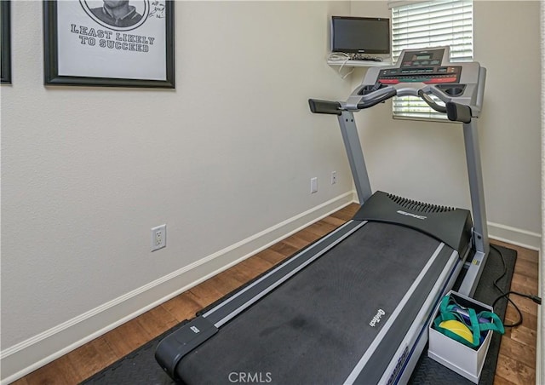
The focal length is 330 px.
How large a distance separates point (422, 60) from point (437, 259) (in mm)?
1214

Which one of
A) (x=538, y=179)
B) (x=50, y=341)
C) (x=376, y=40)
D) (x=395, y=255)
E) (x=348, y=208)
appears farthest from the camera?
(x=348, y=208)

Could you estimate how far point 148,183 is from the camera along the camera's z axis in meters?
1.63

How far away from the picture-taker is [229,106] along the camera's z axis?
6.41 ft

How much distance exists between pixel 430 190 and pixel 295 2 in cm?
179

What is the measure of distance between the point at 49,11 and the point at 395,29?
8.08ft

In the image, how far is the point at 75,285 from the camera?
1.44 metres

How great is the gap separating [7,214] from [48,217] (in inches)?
5.2

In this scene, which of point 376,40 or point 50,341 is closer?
point 50,341

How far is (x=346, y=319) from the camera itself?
49.5 inches

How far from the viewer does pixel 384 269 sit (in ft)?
5.19

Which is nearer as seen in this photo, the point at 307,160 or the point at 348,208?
the point at 307,160

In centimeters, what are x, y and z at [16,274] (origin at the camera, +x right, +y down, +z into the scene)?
(-98, 31, 127)

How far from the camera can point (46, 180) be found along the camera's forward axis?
4.26 ft

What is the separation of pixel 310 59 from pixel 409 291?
5.97 feet

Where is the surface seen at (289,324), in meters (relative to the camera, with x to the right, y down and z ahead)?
(0.06, 0.50, 1.24)

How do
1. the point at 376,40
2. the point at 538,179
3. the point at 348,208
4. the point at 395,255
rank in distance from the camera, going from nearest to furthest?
the point at 395,255, the point at 538,179, the point at 376,40, the point at 348,208

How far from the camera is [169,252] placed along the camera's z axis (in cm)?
178

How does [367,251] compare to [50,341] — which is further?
[367,251]

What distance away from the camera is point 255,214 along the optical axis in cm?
227

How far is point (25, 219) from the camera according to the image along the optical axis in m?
1.26

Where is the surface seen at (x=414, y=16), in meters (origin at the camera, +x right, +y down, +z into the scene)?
(1.11, -1.37, 2.60)

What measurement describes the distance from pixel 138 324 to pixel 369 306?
3.60 feet
